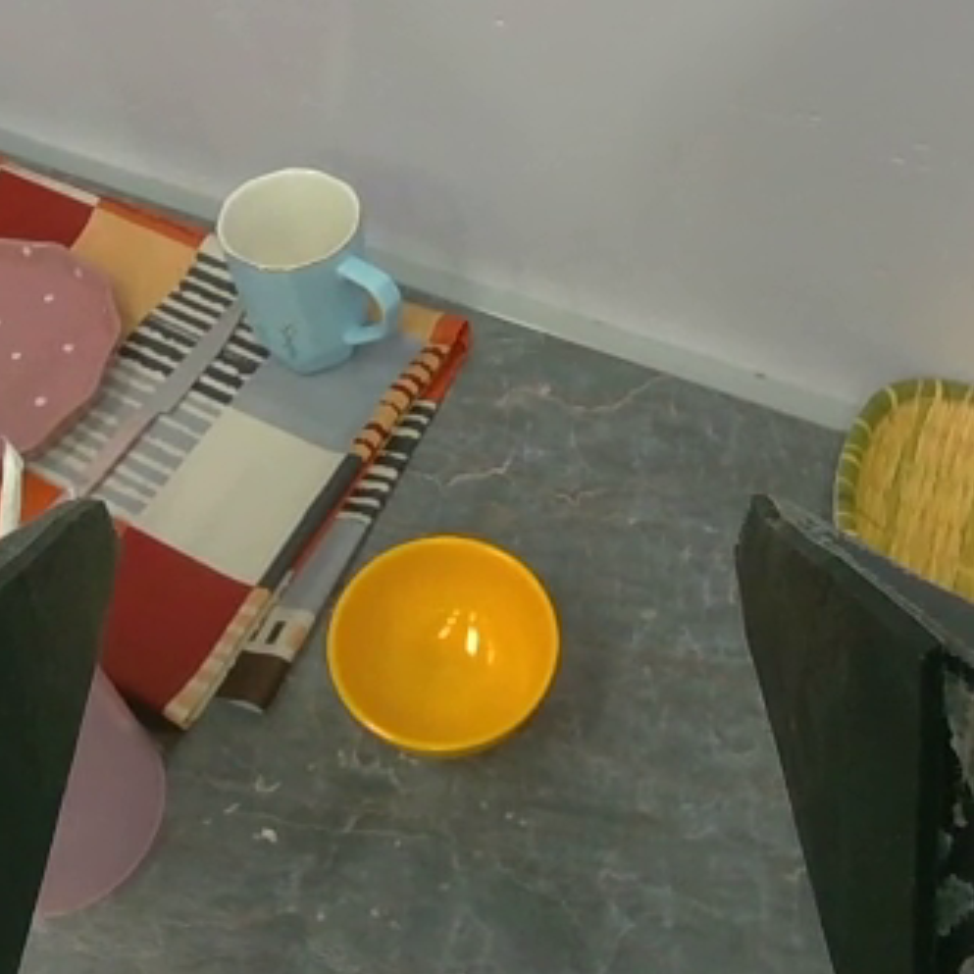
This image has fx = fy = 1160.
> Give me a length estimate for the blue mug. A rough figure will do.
12 cm
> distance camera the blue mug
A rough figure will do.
68 cm
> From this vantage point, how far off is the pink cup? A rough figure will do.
51 cm
